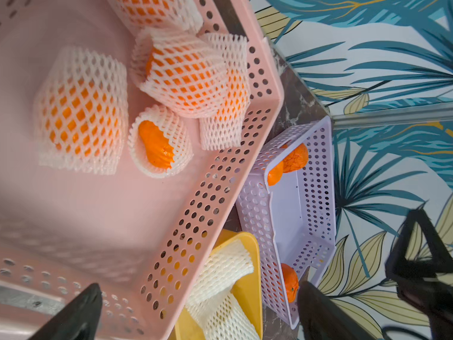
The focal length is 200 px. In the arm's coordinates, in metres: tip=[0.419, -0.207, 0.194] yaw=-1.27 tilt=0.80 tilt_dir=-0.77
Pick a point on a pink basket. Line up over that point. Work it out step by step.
Pink basket: pixel (26, 228)
Going straight down, the gripper lands at: (95, 212)
Gap right in the image ~ -0.058 m
Gap up in the image ~ -0.003 m
Image right, in the arm's axes = (cos(yaw), sin(yaw)) = (cos(-1.27), sin(-1.27)) = (0.296, -0.955)
Image up, in the arm's axes = (-sin(yaw), cos(yaw)) = (0.955, 0.296)
Move = gap right * image right + gap up * image up = -0.058 * (0.296, -0.955) + (-0.003) * (0.955, 0.296) = (-0.020, 0.055) m
Goal = tip + move = (0.419, -0.207) + (-0.020, 0.055) = (0.399, -0.152) m
Length of the move = sqrt((-0.020)**2 + 0.055**2) = 0.059 m
Lined up to begin with (within 0.02 m)? 0.059 >= 0.02, so no
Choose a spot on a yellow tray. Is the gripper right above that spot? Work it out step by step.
Yellow tray: pixel (248, 287)
Going straight down, the gripper lands at: (95, 212)
Gap right in the image ~ 0.221 m
Gap up in the image ~ -0.158 m
Image right, in the arm's axes = (cos(yaw), sin(yaw)) = (cos(-1.27), sin(-1.27)) = (0.296, -0.955)
Image up, in the arm's axes = (-sin(yaw), cos(yaw)) = (0.955, 0.296)
Move = gap right * image right + gap up * image up = 0.221 * (0.296, -0.955) + (-0.158) * (0.955, 0.296) = (-0.085, -0.258) m
Goal = tip + move = (0.419, -0.207) + (-0.085, -0.258) = (0.334, -0.465) m
Length of the move = sqrt((-0.085)**2 + (-0.258)**2) = 0.272 m
Lined up (within 0.02 m)? 0.272 >= 0.02, so no
